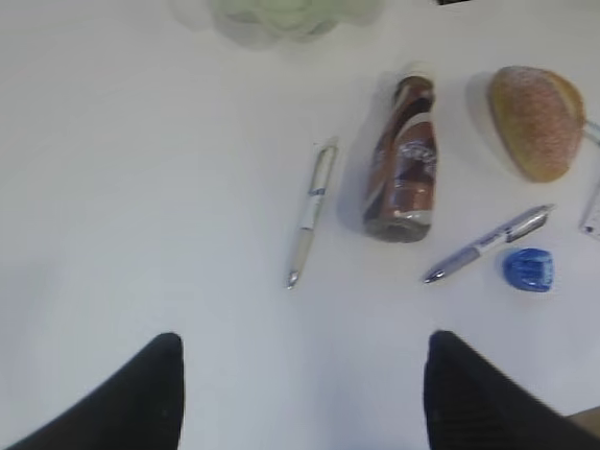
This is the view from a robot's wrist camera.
In which direction and by how much should the end effector translate sideways to align with the bread?
A) left 8.1 inches B) right 8.1 inches
Answer: B
How much higher or lower than the tool line is the bread, as seen by the wrist camera, in inches?
Answer: up 0.3 inches
Does the end effector have to travel left to line up with the pen seen at (x=534, y=218)?
A) No B) Yes
Answer: A
How far away from the viewer does the bread sit?
A) 3.0 inches B) 5.4 inches C) 17.6 inches D) 9.7 inches
Answer: C
Along the line the hand is pointing, how far ahead of the fingertips does the pen seen at (x=534, y=218) lie?
A) 28.1 inches B) 57.1 inches C) 13.8 inches
Answer: C
